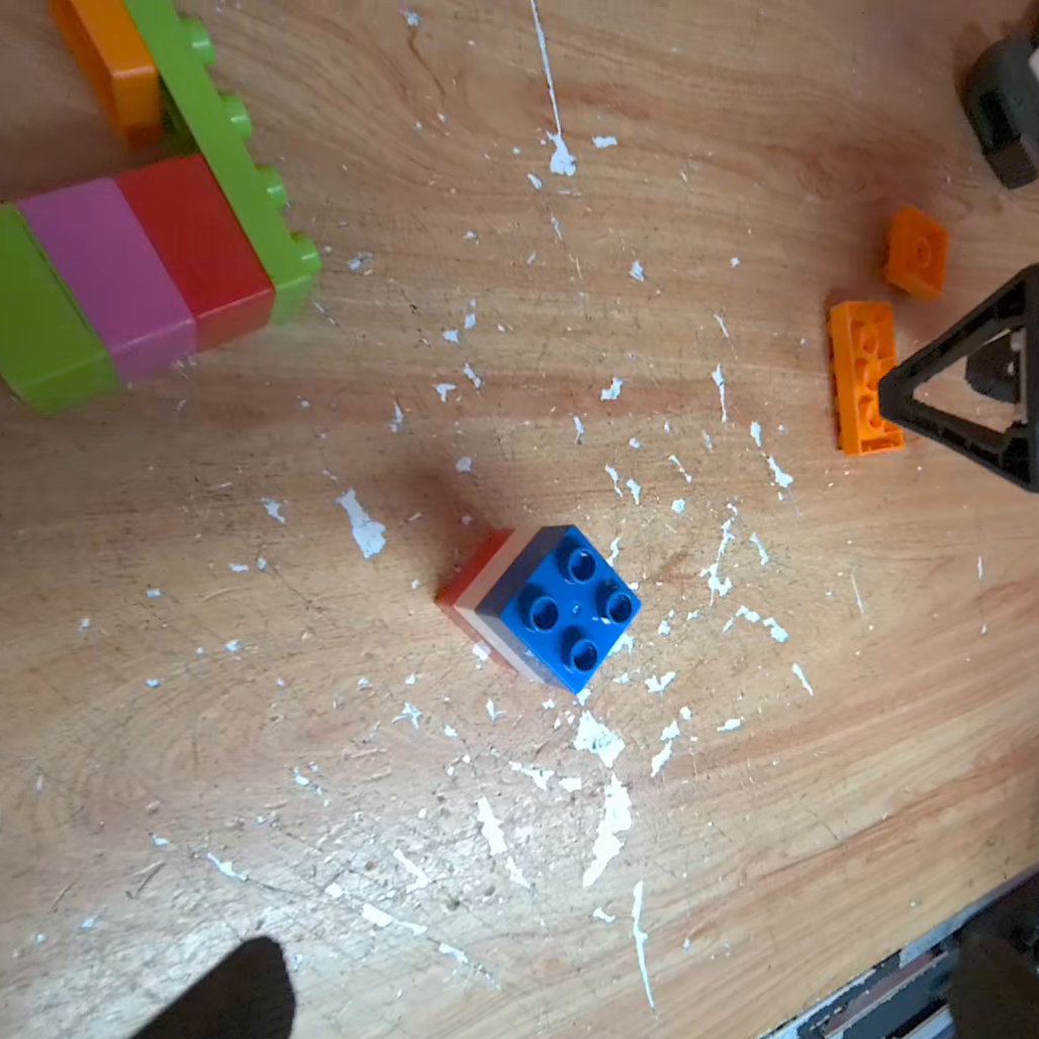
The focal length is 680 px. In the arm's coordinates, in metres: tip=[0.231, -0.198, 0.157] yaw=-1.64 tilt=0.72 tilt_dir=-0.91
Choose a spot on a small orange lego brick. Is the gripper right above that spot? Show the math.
Small orange lego brick: at (859, 321)
Spot straight below the gripper: (372, 753)
Gap right in the image ≈ 0.210 m
Gap up in the image ≈ 0.159 m
Image right, in the arm's axes = (cos(yaw), sin(yaw)) = (cos(-1.64), sin(-1.64)) = (-0.069, -0.998)
Image up, in the arm's axes = (-sin(yaw), cos(yaw)) = (0.998, -0.069)
Move = gap right × image right + gap up × image up = 0.210 × (-0.069, -0.998) + 0.159 × (0.998, -0.069) = (0.144, -0.221) m
Target = tip + move = (0.231, -0.198) + (0.144, -0.221) = (0.375, -0.419) m
Distance to move = √(0.144² + (-0.221)²) = 0.264 m
Lined up (within 0.02 m)? 0.264 ≥ 0.02, so no
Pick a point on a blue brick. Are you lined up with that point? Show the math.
Blue brick: at (562, 603)
Spot straight below the gripper: (372, 753)
Gap right in the image ≈ 0.035 m
Gap up in the image ≈ 0.045 m
Image right, in the arm's axes = (cos(yaw), sin(yaw)) = (cos(-1.64), sin(-1.64)) = (-0.069, -0.998)
Image up, in the arm's axes = (-sin(yaw), cos(yaw)) = (0.998, -0.069)
Move = gap right × image right + gap up × image up = 0.035 × (-0.069, -0.998) + 0.045 × (0.998, -0.069) = (0.042, -0.038) m
Target = tip + move = (0.231, -0.198) + (0.042, -0.038) = (0.273, -0.236) m
Distance to move = √(0.042² + (-0.038)²) = 0.057 m
Lined up (within 0.02 m)? 0.057 ≥ 0.02, so no
